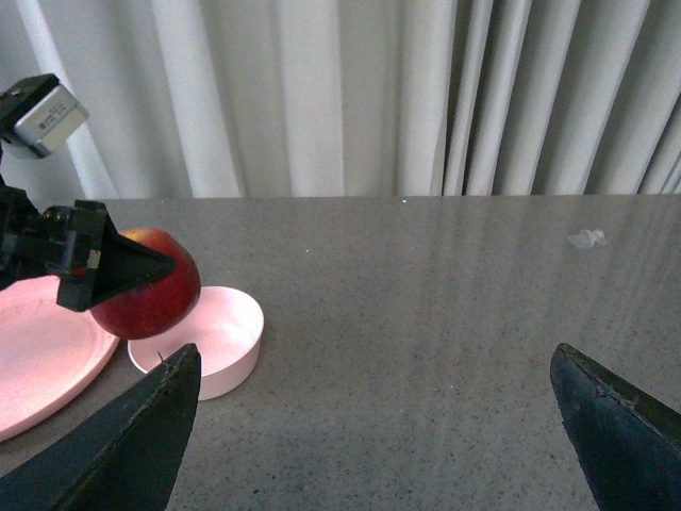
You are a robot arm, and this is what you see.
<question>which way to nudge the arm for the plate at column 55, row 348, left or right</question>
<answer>Left</answer>
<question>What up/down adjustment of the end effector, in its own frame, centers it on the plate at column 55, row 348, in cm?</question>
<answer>Down: 22.1 cm</answer>
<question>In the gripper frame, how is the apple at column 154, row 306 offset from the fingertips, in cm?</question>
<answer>Left: 14.8 cm, down: 11.8 cm, forward: 18.0 cm</answer>
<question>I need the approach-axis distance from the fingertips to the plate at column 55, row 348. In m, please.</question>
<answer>0.247 m</answer>
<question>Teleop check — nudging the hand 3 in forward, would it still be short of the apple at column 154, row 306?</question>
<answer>Yes</answer>
